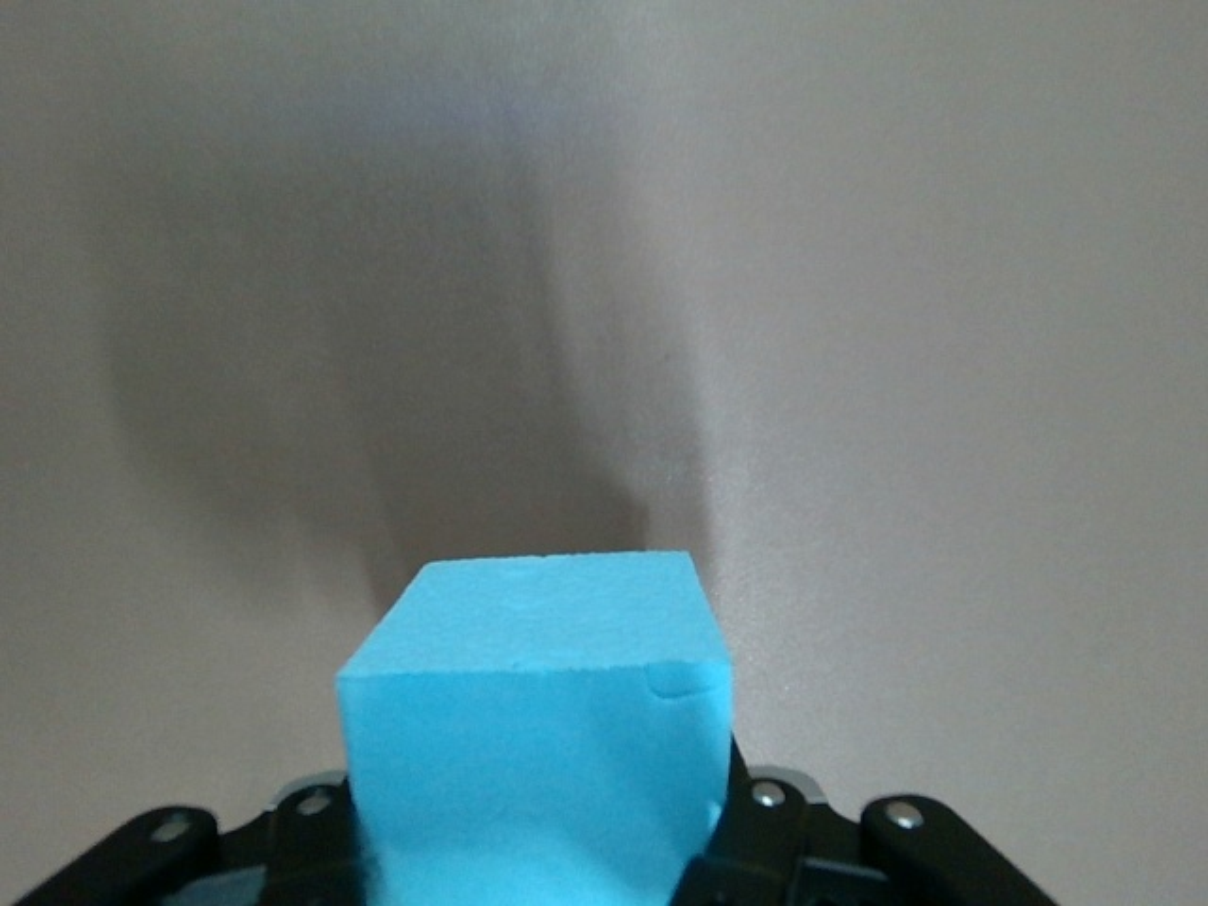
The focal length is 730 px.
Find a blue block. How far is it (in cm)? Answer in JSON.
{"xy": [535, 706], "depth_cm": 11.1}
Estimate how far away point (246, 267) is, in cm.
17.9
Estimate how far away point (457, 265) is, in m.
0.18
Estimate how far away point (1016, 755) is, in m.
0.21
